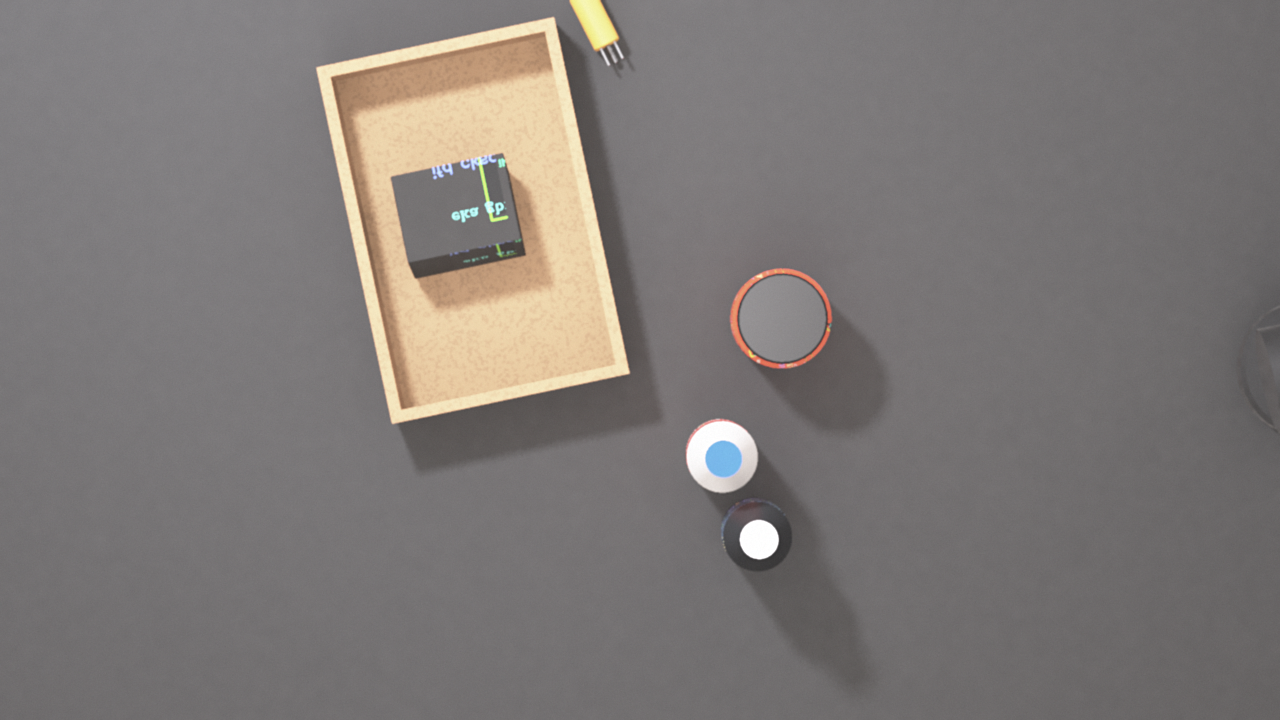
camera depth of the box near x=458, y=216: 4.01 m
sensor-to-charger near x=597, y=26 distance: 4.05 m
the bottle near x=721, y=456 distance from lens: 3.92 m
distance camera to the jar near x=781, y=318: 3.98 m
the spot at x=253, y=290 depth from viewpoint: 4.09 m
